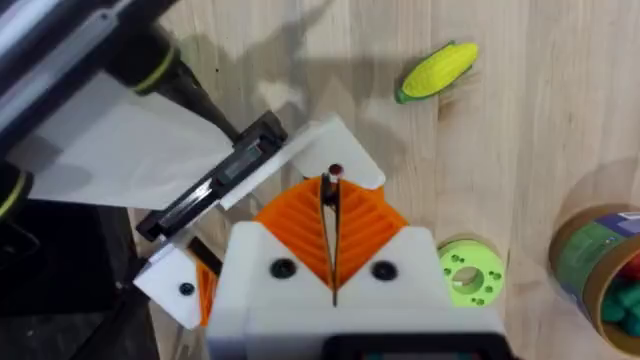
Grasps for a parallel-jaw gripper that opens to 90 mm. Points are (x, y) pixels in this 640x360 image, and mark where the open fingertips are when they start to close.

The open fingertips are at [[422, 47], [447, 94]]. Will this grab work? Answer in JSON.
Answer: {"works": true}

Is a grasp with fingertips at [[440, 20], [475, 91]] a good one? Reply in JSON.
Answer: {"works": true}

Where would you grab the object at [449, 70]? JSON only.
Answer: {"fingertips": [[420, 48], [445, 96]]}

